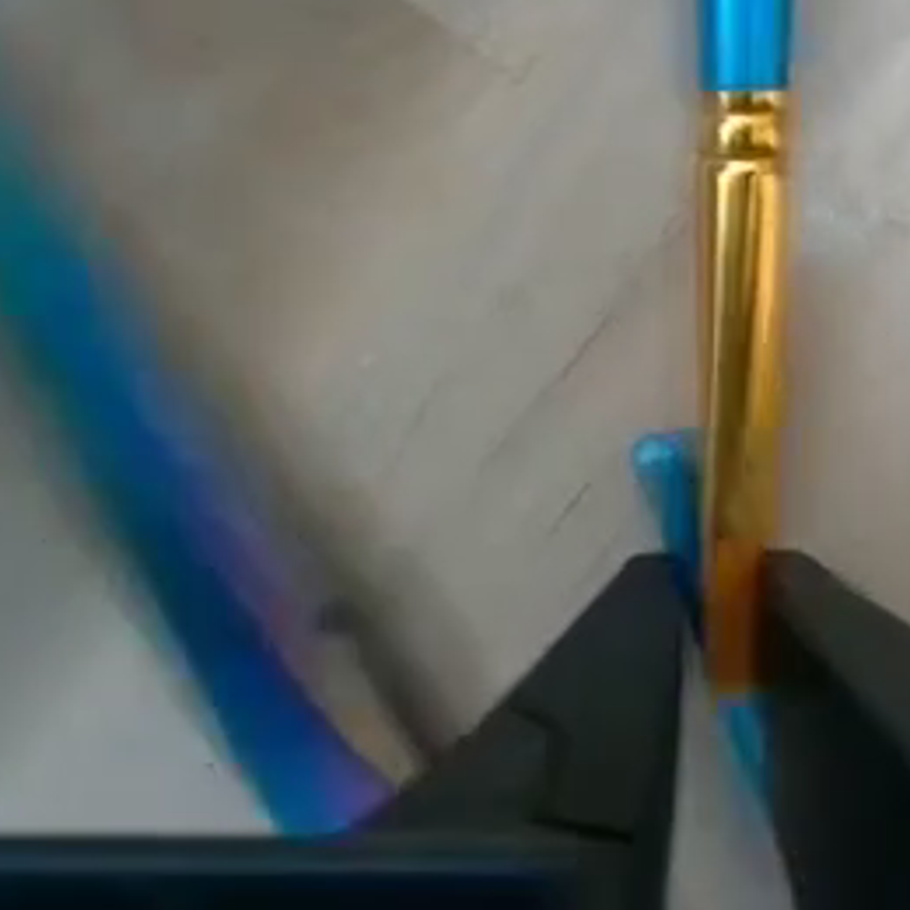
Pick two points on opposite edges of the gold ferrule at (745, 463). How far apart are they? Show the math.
Physical span ≈ 5.4 cm
Opposite edges: (745, 92), (745, 687)
Span in pixels = 687 - 92 = 595 px
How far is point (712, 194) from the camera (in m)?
0.09
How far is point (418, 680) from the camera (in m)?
0.11
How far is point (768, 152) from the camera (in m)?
0.09
